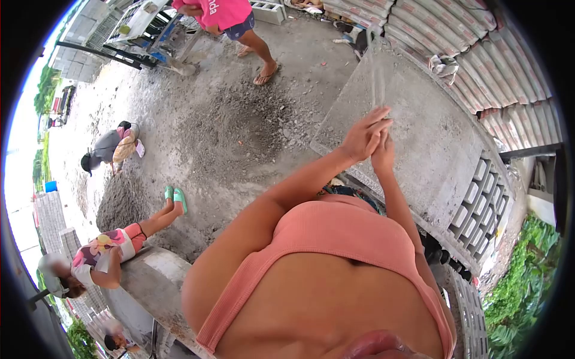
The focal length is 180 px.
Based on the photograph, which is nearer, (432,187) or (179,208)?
(432,187)

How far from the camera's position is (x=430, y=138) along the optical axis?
45.5 centimetres

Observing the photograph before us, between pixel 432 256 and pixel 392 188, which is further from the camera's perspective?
pixel 432 256

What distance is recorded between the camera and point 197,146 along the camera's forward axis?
55.91 inches

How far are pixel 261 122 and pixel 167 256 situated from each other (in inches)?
45.97

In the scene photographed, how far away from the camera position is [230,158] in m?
1.344

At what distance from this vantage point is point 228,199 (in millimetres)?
1436

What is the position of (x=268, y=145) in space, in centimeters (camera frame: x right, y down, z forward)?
(-13.4, -33.1, 132.5)

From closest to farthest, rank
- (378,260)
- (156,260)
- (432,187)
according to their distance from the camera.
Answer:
(378,260) → (432,187) → (156,260)

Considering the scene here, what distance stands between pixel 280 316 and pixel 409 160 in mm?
560

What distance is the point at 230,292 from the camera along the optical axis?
163 mm

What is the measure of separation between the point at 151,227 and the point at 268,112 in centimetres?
124.0

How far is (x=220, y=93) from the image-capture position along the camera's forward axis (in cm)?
132.8

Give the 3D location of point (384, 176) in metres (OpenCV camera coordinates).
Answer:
(0.226, -0.031, 0.381)

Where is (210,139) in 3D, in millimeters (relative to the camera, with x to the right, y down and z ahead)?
(-623, -417, 1380)

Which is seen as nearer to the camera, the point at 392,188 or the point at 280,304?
the point at 280,304

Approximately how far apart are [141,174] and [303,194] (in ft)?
6.772

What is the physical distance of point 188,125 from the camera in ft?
4.688

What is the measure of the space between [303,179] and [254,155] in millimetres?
993

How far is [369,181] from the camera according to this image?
0.509 m

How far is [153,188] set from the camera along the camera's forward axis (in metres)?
1.578

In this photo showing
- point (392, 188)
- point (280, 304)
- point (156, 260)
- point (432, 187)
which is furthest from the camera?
point (156, 260)

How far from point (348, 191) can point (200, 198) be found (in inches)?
55.13
